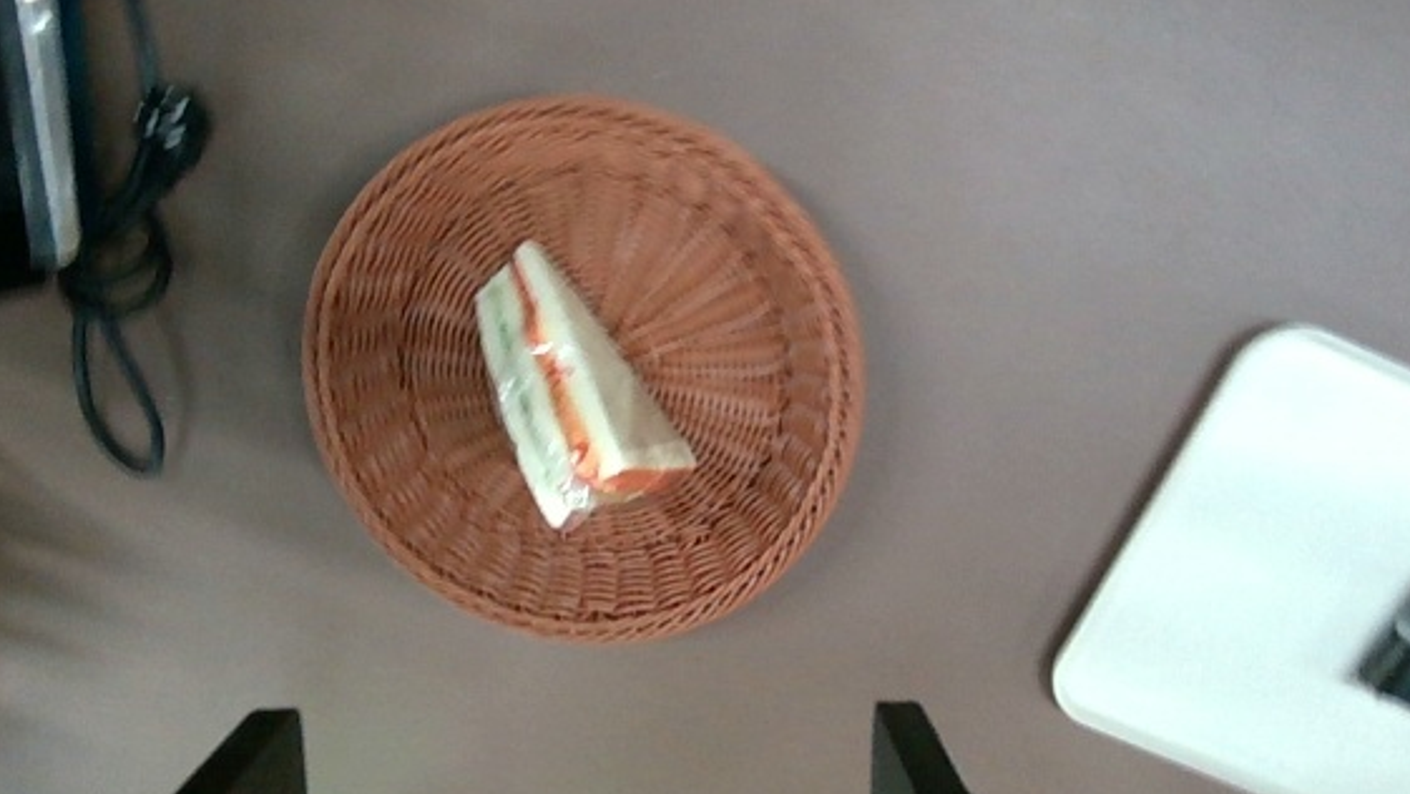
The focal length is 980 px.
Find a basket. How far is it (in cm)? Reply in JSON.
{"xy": [405, 448], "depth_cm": 55.5}
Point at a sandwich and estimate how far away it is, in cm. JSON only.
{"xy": [574, 393], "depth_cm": 45.9}
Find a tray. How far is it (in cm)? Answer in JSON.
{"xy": [1235, 586], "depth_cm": 56.6}
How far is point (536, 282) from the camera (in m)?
0.495
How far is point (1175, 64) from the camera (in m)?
0.491
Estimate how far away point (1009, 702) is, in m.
0.602
